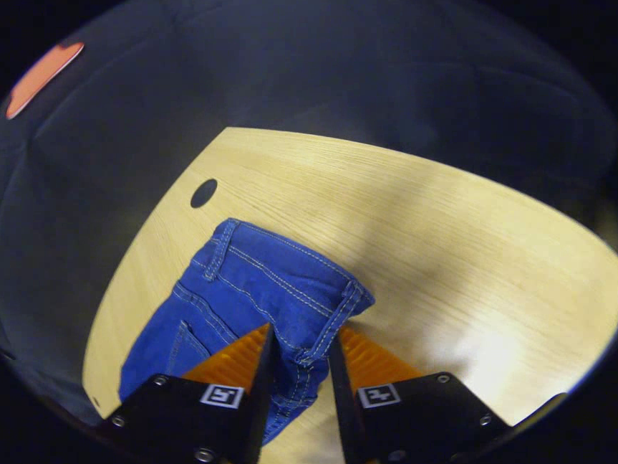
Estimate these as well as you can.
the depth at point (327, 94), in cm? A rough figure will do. ~39 cm.
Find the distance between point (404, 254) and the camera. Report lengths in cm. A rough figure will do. ~16 cm.
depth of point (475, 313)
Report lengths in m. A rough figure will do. ~0.11 m.
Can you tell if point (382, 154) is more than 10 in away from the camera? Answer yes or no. No.
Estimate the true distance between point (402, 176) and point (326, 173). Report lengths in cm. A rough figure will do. ~8 cm.
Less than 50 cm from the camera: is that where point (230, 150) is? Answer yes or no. Yes.
